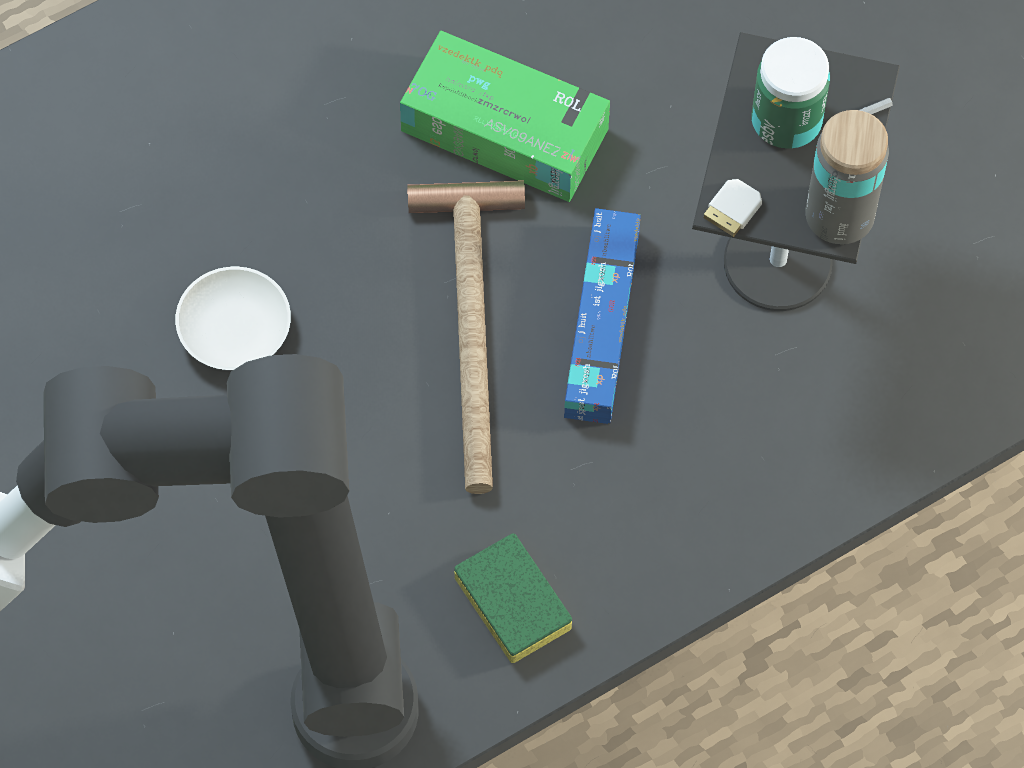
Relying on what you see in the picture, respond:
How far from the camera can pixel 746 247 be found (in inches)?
130.32

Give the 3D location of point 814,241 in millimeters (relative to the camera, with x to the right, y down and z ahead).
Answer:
(263, -124, 3062)

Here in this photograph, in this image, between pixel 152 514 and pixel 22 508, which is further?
pixel 152 514

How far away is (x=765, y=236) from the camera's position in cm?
306.4

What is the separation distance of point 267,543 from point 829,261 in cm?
59.3

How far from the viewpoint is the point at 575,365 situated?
3.223 meters

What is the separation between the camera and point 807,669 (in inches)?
154.78

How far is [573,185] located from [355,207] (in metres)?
0.208

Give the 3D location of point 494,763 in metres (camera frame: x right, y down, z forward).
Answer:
(-0.019, 0.419, 3.882)

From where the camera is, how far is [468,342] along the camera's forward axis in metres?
3.247

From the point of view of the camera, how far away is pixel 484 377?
3237 mm

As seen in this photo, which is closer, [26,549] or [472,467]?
[26,549]

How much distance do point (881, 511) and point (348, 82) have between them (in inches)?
26.25

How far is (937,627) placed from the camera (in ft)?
12.972

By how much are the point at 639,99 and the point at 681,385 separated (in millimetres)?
305

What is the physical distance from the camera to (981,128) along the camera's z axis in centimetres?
337.5

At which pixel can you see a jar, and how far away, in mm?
[790,93], 3014 mm
